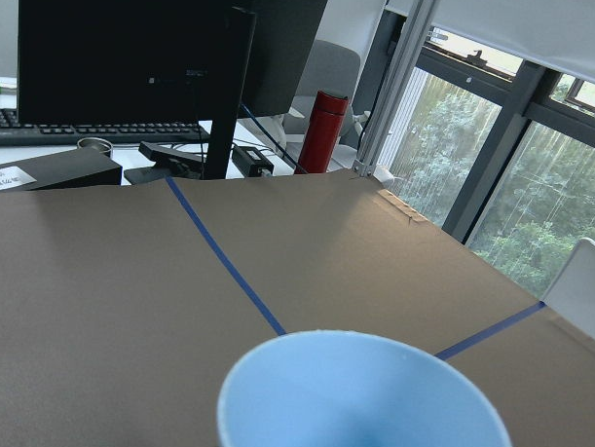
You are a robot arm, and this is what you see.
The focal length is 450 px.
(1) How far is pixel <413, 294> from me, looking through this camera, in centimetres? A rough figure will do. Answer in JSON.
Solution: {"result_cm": 57}
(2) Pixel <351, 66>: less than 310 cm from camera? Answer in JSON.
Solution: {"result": true}
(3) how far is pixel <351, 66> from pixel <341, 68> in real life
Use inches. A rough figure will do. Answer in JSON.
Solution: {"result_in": 2}
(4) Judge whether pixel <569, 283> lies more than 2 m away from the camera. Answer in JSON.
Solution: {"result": false}
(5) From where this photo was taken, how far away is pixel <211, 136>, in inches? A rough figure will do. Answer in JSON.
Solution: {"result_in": 29}
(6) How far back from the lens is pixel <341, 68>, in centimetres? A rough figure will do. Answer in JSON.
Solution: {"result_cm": 213}
